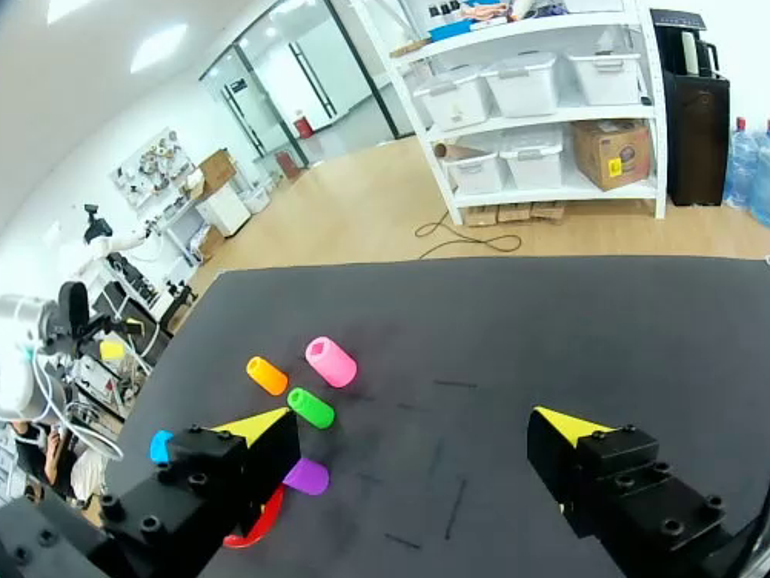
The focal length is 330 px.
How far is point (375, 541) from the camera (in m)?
0.23
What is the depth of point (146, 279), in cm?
286.8
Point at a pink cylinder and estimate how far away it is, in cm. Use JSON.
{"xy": [323, 352], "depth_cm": 33.8}
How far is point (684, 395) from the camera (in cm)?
20.5
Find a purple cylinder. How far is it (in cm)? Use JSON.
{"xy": [309, 475], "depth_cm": 26.3}
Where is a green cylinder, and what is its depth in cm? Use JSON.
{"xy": [312, 409], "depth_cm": 31.6}
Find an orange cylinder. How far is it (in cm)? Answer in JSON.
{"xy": [262, 371], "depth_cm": 37.1}
